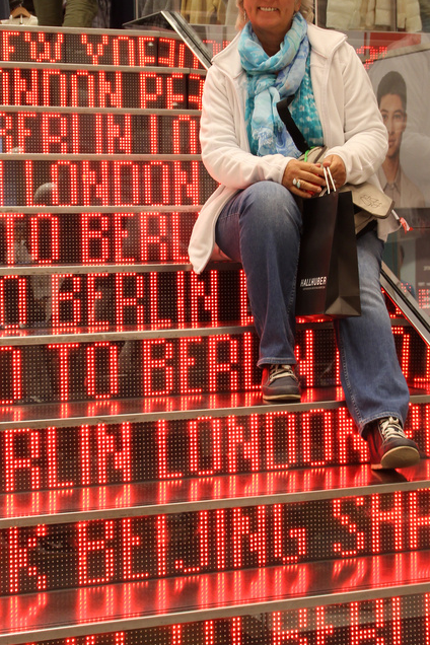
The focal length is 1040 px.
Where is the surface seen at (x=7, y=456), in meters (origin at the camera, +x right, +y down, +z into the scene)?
(-0.50, 0.32, 2.56)

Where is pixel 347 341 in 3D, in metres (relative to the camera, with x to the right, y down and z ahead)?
(0.35, 0.05, 2.76)

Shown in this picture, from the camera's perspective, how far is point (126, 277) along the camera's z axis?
3097mm

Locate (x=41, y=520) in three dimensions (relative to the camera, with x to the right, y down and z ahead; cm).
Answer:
(-38, 43, 230)

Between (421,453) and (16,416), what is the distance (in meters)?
1.11

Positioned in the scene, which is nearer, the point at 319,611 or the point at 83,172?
the point at 319,611

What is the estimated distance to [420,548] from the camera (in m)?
2.65

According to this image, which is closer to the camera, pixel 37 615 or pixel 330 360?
pixel 37 615

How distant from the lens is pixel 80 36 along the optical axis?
4175 millimetres

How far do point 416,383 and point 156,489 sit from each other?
97cm

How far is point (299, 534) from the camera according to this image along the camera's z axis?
8.31ft

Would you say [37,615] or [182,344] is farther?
[182,344]

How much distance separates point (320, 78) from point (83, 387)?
3.78 feet

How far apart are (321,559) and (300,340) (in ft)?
2.26

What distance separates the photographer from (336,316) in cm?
275

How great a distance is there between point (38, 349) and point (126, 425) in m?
0.37

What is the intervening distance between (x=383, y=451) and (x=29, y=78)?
81.8 inches

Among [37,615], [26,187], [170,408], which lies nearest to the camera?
[37,615]

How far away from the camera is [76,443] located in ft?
8.50

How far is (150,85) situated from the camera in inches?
158

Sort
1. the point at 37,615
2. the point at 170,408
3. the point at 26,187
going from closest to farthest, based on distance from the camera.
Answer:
the point at 37,615, the point at 170,408, the point at 26,187

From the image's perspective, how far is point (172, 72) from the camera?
4.03 meters

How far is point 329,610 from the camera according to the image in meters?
2.33
